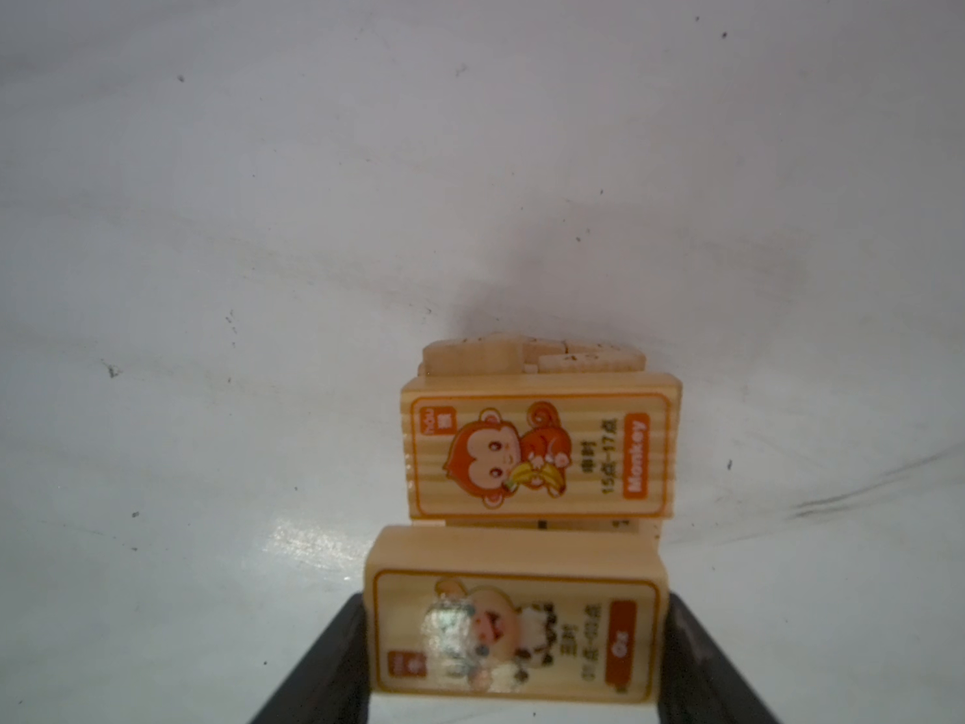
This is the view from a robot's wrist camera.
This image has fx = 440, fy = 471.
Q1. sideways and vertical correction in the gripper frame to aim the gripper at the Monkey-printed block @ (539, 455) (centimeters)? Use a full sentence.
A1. To center the Monkey-printed block @ (539, 455) on the tool axis, the gripper moves 0.8 cm right and 2.8 cm up.

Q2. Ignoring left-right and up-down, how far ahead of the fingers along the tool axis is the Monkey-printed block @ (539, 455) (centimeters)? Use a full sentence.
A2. Projected onto the approach axis, the distance from the fingertips to the Monkey-printed block @ (539, 455) comes to 1.6 cm.

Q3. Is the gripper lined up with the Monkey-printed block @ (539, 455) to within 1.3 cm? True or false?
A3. false

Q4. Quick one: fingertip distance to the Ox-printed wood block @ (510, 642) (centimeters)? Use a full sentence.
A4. Right now, the Ox-printed wood block @ (510, 642) is 0.8 cm from the gripper tips.

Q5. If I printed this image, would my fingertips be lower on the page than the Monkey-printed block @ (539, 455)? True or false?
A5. True.

